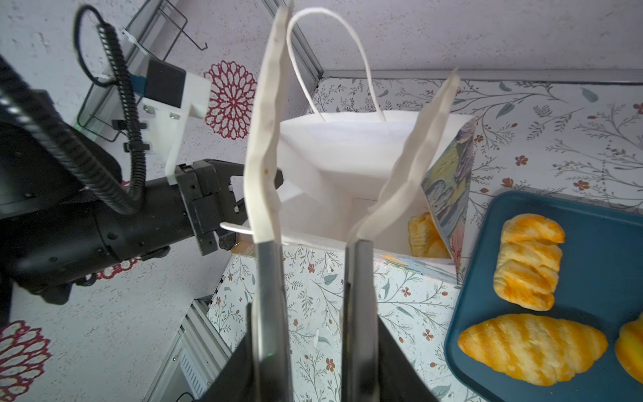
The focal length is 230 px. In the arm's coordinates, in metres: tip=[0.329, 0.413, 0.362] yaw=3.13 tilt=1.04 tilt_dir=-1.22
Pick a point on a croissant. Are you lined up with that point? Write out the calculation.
Croissant: at (541, 349)
Spot straight below the gripper: (430, 317)
Error right in the picture ~ 0.114 m
Error up in the picture ~ -0.031 m
Picture right, in the arm's axes = (cos(yaw), sin(yaw)) = (cos(3.13), sin(3.13)) = (-1.000, 0.012)
Picture up, in the arm's axes = (-sin(yaw), cos(yaw)) = (-0.012, -1.000)
Move = error right * picture right + error up * picture up = 0.114 * (-1.000, 0.012) + (-0.031) * (-0.012, -1.000) = (-0.114, 0.032) m
Target = tip + move = (0.329, 0.413) + (-0.114, 0.032) = (0.215, 0.445) m
Distance to move = sqrt((-0.114)**2 + 0.032**2) = 0.118 m
Lined up (within 0.02 m)? 0.118 >= 0.02, so no
